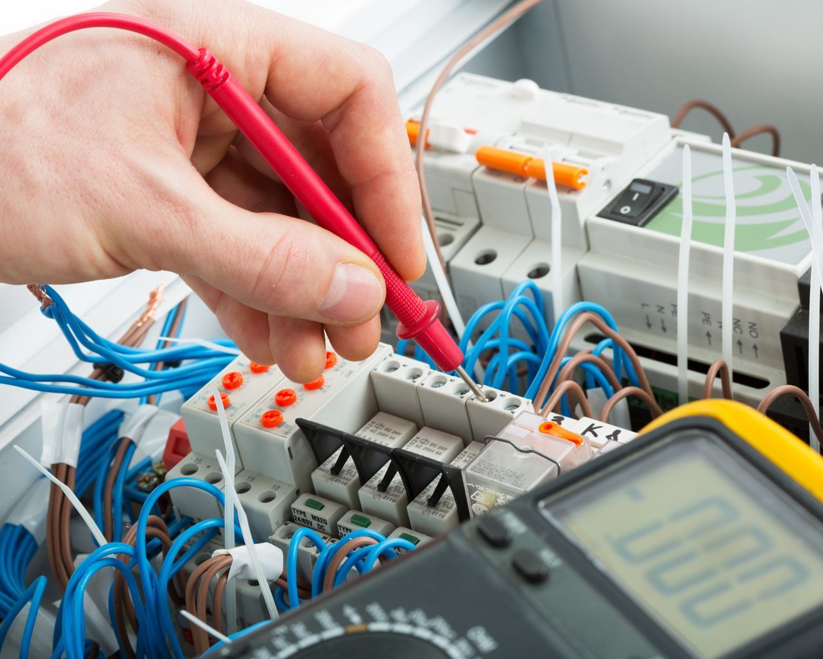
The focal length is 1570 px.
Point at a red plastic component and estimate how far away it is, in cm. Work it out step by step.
Location: (176, 445)
Edge pixels: (169, 470), (182, 420)
Size in pixels = √((182 − 169)² + (470 − 420)²) = 52 px
Physical size ≈ 1.6 cm
Depth = focal length × physical size ÷ size in pixels = 1570 × 1.6 ÷ 52 = 48.3 cm
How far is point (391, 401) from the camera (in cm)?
45.6
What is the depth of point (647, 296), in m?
0.49
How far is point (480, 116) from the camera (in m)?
0.55
